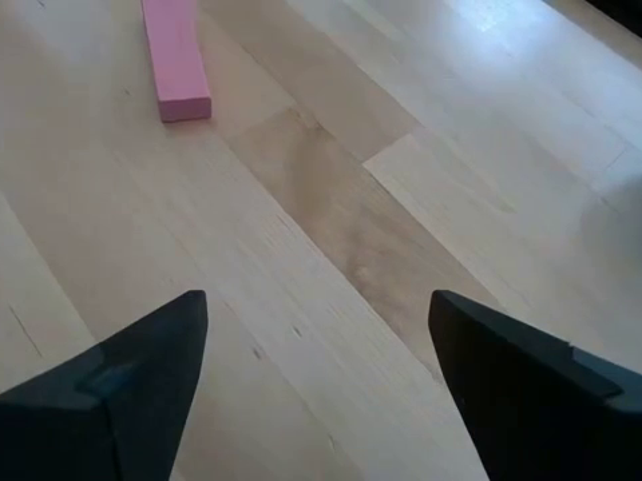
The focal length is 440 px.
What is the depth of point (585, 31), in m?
0.291
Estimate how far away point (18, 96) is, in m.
0.206
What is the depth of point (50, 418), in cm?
4.4
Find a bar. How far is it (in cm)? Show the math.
Location: (175, 60)
Edges: (151, 63), (200, 55)
Size in the image = √((200 - 151)² + (63 - 55)²) = 50 px
True size ≈ 2.4 cm
Depth = focal length × true size / size in the image = 440 × 2.4 / 50 = 21.1 cm
